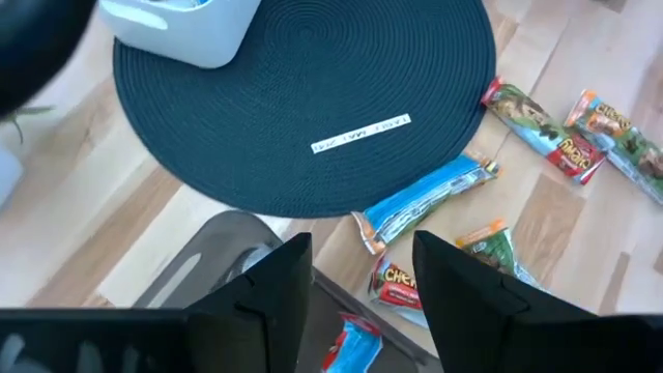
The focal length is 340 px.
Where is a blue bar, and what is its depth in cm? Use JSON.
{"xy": [352, 347], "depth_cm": 23.4}
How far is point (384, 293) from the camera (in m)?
0.247
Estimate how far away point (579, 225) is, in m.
0.299
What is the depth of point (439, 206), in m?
0.298
